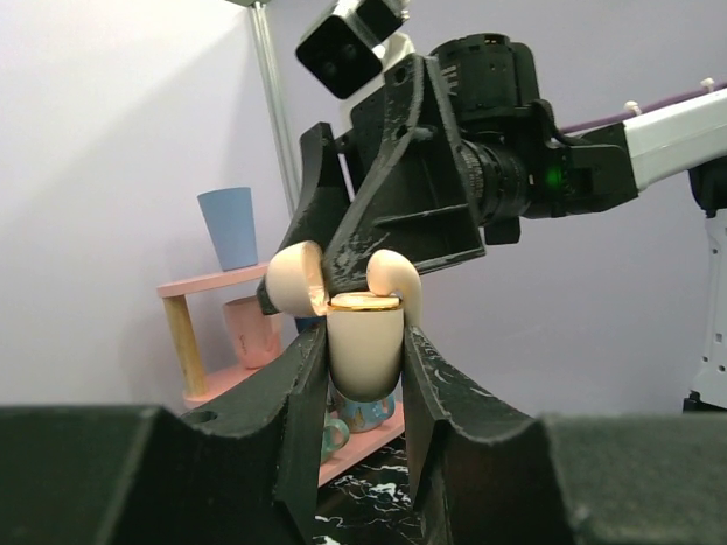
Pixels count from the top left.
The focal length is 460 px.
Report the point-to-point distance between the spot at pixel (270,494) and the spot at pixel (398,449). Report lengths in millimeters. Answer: 780
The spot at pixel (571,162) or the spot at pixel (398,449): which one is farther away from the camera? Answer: spot at pixel (398,449)
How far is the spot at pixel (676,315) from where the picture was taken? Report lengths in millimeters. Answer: 711
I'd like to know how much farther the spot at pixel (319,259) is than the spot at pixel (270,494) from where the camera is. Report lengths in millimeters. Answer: 114
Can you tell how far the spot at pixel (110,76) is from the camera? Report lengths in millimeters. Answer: 751
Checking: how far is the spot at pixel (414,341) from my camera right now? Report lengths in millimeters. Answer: 123
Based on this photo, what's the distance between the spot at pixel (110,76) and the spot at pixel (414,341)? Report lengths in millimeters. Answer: 834
